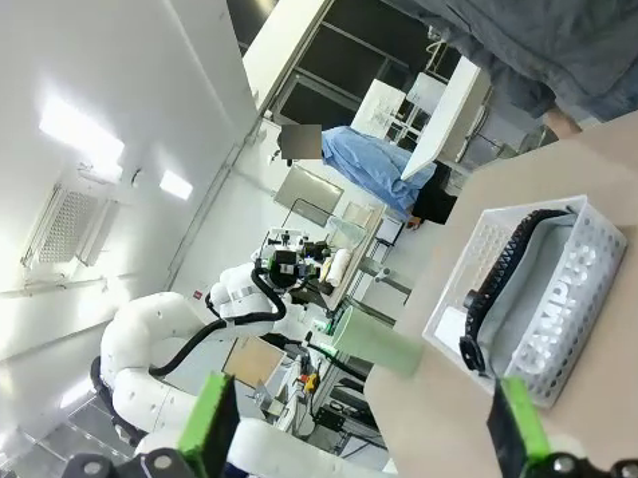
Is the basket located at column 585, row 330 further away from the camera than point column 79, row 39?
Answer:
No
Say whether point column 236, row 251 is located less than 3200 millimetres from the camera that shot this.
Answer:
No
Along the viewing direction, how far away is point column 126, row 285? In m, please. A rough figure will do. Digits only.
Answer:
4.22
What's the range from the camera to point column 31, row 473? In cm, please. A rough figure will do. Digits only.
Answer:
300
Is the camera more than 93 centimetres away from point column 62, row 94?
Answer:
Yes
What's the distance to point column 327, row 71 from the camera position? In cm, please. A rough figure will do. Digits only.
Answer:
516
